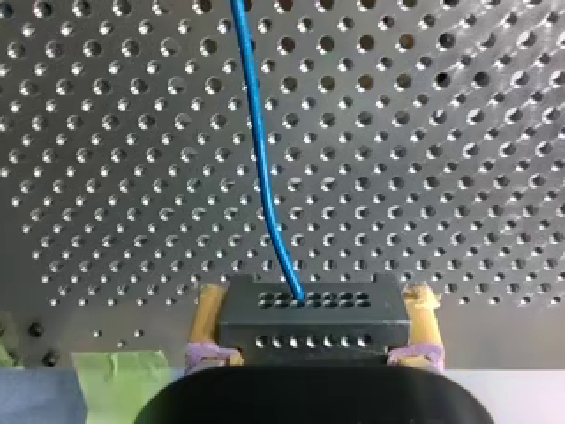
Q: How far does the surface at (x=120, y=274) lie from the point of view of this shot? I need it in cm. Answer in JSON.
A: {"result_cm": 35.7}
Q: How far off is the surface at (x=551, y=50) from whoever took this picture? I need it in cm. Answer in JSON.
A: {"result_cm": 26.1}
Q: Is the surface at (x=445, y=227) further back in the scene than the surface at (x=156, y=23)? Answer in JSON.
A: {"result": true}
